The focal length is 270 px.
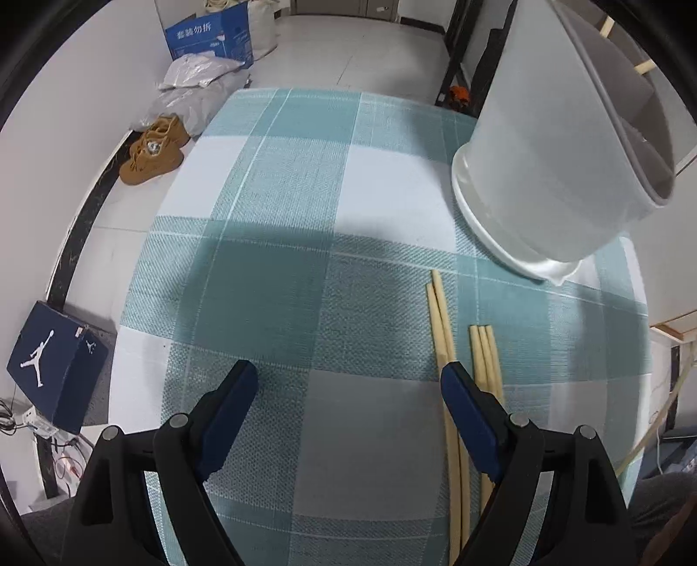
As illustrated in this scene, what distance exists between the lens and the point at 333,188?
149 millimetres

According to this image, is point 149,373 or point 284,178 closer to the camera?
point 149,373

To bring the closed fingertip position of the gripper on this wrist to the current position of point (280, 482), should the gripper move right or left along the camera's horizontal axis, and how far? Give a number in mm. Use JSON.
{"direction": "left", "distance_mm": 31}

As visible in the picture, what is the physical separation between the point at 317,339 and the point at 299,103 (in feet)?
0.609

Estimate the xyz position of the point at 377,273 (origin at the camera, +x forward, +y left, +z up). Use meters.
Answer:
(0.135, -0.015, 0.012)

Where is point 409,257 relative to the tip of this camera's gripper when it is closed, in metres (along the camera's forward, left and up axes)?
(0.009, -0.033, 0.056)

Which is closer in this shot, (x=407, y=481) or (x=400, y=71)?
(x=407, y=481)

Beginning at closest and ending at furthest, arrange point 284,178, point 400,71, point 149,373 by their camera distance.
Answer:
point 149,373 → point 284,178 → point 400,71

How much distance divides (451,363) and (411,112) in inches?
7.73

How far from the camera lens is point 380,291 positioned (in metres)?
0.132

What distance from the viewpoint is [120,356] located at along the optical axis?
108 millimetres

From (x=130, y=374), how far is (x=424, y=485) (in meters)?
0.163

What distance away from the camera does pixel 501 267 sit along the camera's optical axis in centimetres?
14.3

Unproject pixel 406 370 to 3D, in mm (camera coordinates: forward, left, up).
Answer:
(122, -27, -35)

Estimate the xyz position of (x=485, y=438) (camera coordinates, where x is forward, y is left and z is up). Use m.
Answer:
(0.063, -0.040, -0.042)

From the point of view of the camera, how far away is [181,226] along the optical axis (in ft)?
0.438

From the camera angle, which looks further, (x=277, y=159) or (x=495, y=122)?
(x=277, y=159)

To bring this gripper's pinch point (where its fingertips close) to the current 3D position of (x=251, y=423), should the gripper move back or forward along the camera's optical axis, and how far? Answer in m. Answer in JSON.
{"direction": "back", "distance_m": 0.023}

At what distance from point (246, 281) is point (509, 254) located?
0.142 metres

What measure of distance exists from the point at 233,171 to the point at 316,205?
6.3 cm

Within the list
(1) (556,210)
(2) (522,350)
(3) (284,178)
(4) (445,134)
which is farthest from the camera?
(4) (445,134)

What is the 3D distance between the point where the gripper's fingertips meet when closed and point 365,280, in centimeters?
4.4

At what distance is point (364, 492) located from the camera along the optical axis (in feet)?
0.334

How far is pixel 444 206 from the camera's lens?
0.152m

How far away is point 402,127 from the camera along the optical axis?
173 mm

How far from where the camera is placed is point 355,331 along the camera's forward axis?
0.125 m

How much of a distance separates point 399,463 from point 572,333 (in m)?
0.140
